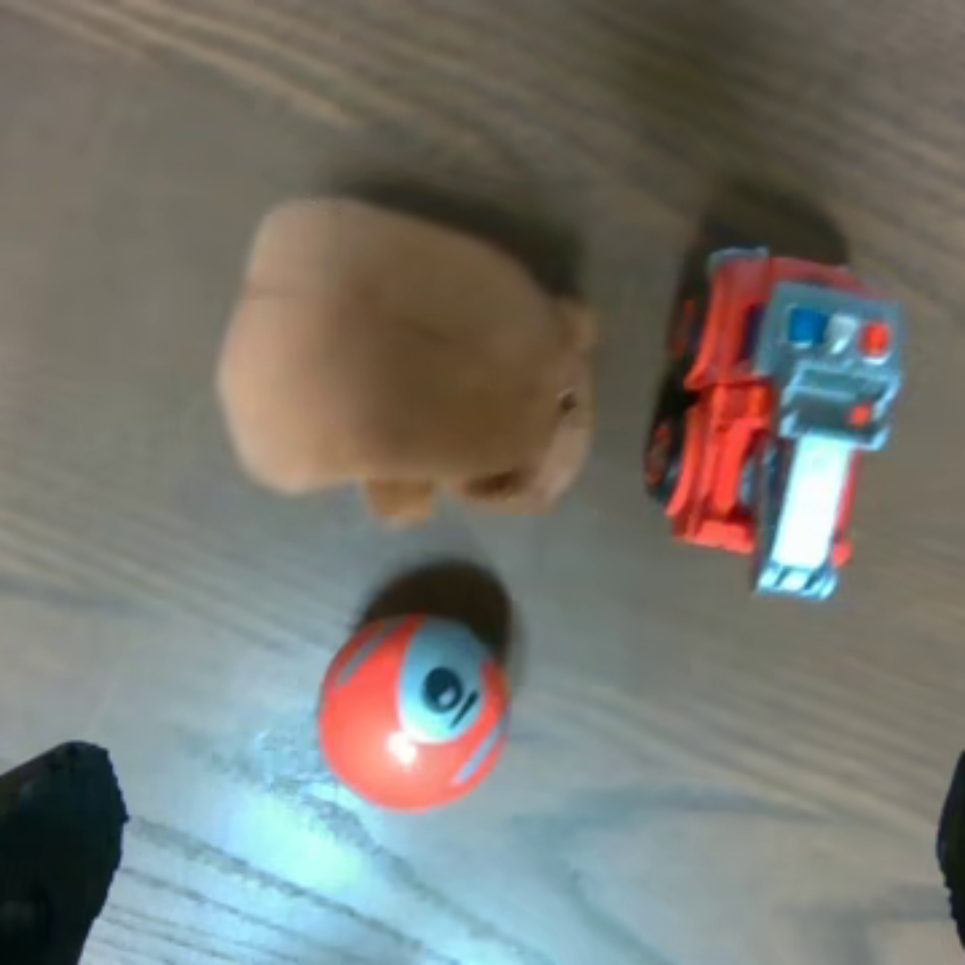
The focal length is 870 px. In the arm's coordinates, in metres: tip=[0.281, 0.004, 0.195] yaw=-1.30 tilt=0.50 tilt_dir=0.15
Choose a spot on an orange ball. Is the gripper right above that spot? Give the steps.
Orange ball: at (414, 684)
Where the gripper would land: (474, 604)
Offset right in the image ≈ -0.018 m
Offset up in the image ≈ -0.018 m
Image right, in the arm's axes = (cos(yaw), sin(yaw)) = (cos(-1.30), sin(-1.30)) = (0.267, -0.964)
Image up, in the arm's axes = (-sin(yaw), cos(yaw)) = (0.964, 0.267)
Move = offset right · image right + offset up · image up = -0.018 · (0.267, -0.964) + (-0.018) · (0.964, 0.267) = (-0.022, 0.013) m
New position = tip + move = (0.281, 0.004) + (-0.022, 0.013) = (0.259, 0.017) m
Length of the move = √((-0.022)² + 0.013²) = 0.026 m
Lined up (within 0.02 m)? 0.026 ≥ 0.02, so no
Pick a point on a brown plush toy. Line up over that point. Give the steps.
Brown plush toy: at (408, 387)
Where the gripper would land: (474, 604)
Offset right in the image ≈ -0.018 m
Offset up in the image ≈ 0.061 m
Image right, in the arm's axes = (cos(yaw), sin(yaw)) = (cos(-1.30), sin(-1.30)) = (0.267, -0.964)
Image up, in the arm's axes = (-sin(yaw), cos(yaw)) = (0.964, 0.267)
Move = offset right · image right + offset up · image up = -0.018 · (0.267, -0.964) + 0.061 · (0.964, 0.267) = (0.054, 0.034) m
New position = tip + move = (0.281, 0.004) + (0.054, 0.034) = (0.335, 0.038) m
Length of the move = √(0.054² + 0.034²) = 0.064 m
Lined up to begin with (within 0.02 m)? 0.064 ≥ 0.02, so no
